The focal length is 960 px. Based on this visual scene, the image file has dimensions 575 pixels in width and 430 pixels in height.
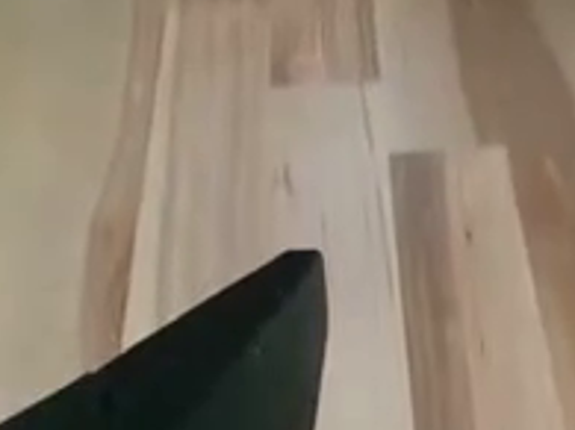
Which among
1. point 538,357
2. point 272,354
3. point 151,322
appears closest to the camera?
point 272,354

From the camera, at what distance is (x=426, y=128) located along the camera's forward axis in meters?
0.363

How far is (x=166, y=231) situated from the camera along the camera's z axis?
345mm

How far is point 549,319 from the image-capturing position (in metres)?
0.305

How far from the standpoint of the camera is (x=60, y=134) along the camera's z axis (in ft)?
1.242

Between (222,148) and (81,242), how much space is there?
0.060 meters

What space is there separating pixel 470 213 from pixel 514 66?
0.080m

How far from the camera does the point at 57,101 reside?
1.280 ft

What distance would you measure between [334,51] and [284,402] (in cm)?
31.4

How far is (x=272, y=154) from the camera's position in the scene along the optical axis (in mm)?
362

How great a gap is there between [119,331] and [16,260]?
0.048m

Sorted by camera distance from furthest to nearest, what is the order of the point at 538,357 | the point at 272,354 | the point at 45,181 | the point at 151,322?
the point at 45,181 → the point at 151,322 → the point at 538,357 → the point at 272,354

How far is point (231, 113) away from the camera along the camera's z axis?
37.7cm

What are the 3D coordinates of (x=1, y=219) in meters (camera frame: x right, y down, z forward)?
(-0.095, 0.000, 0.355)

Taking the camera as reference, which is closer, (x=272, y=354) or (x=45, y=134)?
(x=272, y=354)

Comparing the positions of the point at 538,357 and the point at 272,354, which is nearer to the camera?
the point at 272,354

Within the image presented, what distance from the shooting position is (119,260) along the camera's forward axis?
339mm

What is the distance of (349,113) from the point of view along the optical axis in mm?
371

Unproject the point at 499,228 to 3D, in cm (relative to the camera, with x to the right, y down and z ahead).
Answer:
(7.4, 0.5, 33.0)

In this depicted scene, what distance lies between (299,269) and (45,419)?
3.4cm

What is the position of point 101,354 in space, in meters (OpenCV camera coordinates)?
(-0.055, 0.042, 0.317)

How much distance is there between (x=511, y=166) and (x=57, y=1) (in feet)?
0.691

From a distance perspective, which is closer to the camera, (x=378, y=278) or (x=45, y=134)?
(x=378, y=278)
